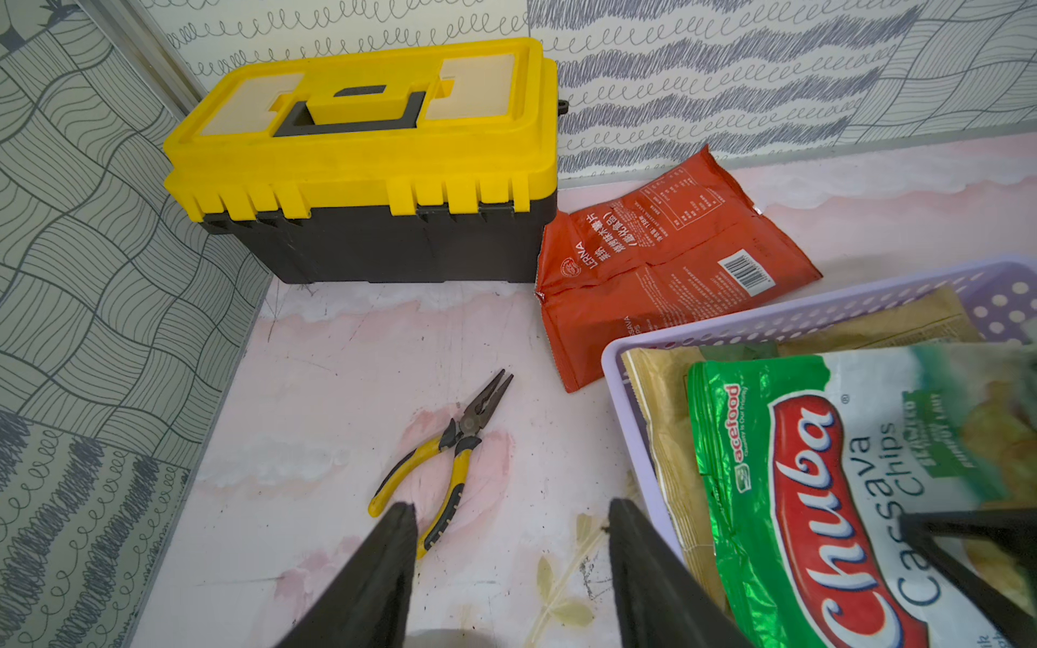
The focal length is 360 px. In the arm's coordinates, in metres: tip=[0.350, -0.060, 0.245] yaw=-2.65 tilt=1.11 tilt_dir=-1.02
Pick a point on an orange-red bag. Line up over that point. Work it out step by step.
Orange-red bag: pixel (664, 257)
Going straight down, the gripper lands at: (550, 574)
Offset right in the picture ≈ 0.144 m
Offset up in the picture ≈ 0.268 m
Picture right, in the arm's axes = (cos(yaw), sin(yaw)) = (cos(-2.65), sin(-2.65)) = (-0.882, -0.472)
Picture up, in the arm's axes = (-sin(yaw), cos(yaw)) = (0.472, -0.882)
Move = offset right × picture right + offset up × picture up = 0.144 × (-0.882, -0.472) + 0.268 × (0.472, -0.882) = (-0.001, -0.304) m
Goal = tip + move = (0.350, -0.060) + (-0.001, -0.304) = (0.349, -0.364) m
Length of the move = √((-0.001)² + (-0.304)²) = 0.304 m
Lined up to begin with (within 0.02 m)? 0.304 ≥ 0.02, so no
